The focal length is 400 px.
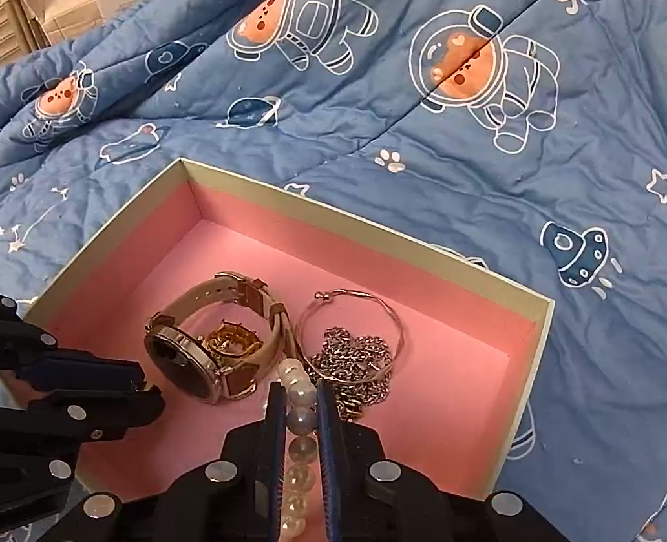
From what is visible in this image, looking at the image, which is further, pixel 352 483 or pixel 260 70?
pixel 260 70

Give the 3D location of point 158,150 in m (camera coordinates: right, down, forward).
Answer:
(-0.136, -0.096, 0.281)

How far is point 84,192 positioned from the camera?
256mm

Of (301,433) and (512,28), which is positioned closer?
(301,433)

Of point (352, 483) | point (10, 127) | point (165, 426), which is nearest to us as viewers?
point (352, 483)

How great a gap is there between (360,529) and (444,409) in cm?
11.3

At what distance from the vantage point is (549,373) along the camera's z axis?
0.557 feet

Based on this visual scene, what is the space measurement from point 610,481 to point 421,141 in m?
0.230

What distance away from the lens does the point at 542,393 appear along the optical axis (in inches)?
6.45

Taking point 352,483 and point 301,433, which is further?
point 301,433

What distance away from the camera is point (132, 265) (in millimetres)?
199

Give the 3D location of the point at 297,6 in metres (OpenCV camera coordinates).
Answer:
(-0.020, -0.181, 0.228)

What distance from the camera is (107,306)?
192 mm

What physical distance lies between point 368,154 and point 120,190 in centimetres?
17.9

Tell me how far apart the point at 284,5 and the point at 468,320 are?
9.31 inches

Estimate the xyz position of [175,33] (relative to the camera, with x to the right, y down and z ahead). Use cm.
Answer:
(-12.5, -19.9, 26.7)

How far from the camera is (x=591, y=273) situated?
0.671 feet

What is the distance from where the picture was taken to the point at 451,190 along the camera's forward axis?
243 millimetres

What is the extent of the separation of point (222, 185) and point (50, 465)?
0.158 m

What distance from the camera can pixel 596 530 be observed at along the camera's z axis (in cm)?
12.1

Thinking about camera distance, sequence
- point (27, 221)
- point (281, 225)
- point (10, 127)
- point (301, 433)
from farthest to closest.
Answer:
point (10, 127) → point (27, 221) → point (281, 225) → point (301, 433)

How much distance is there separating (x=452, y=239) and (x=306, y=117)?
0.147 metres

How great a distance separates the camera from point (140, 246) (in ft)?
0.657
